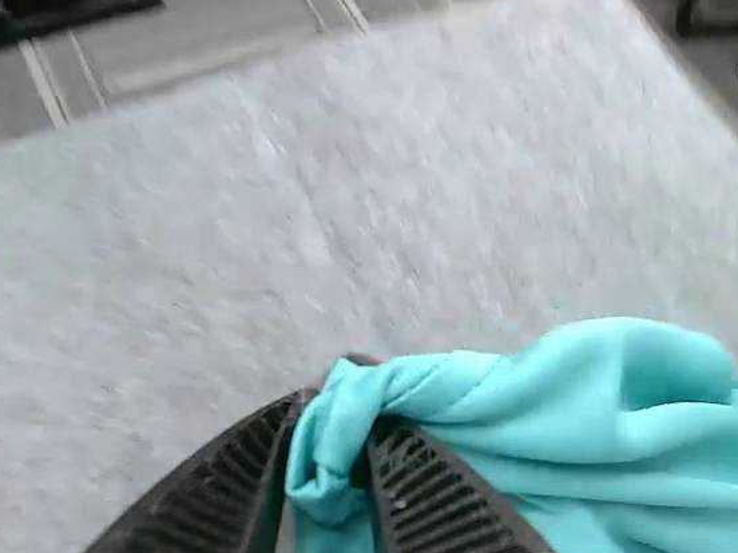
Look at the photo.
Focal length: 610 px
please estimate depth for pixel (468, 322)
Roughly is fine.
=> It's about 13 in away.
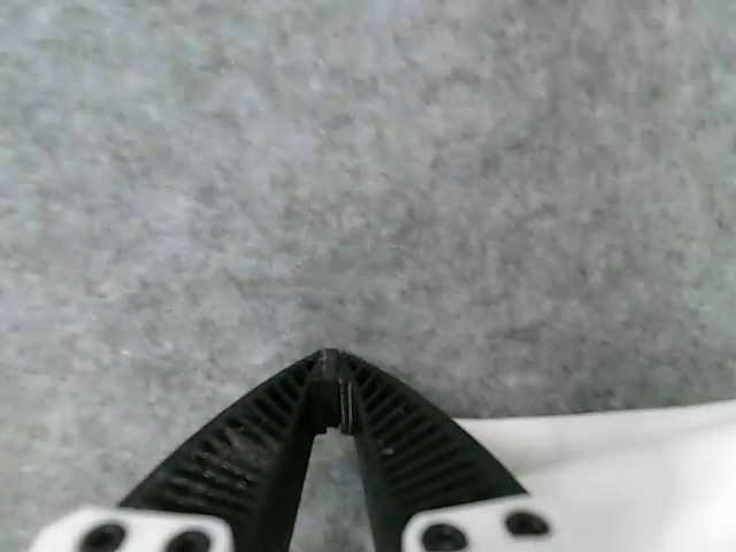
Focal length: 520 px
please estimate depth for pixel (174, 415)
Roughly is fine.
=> It's about 5 in away.
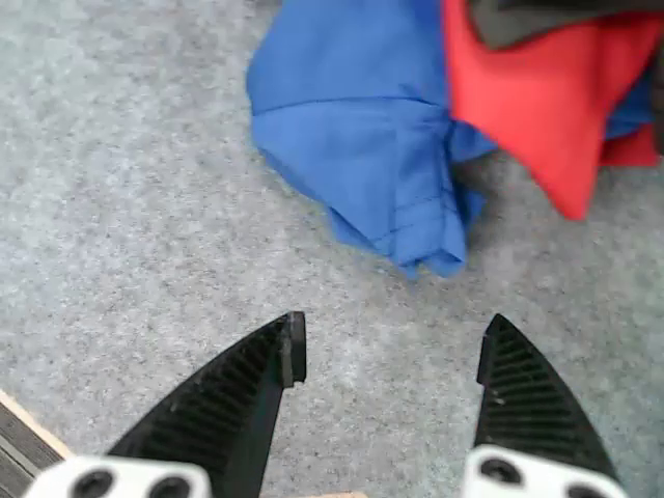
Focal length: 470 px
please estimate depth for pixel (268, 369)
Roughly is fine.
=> It's about 4 in away.
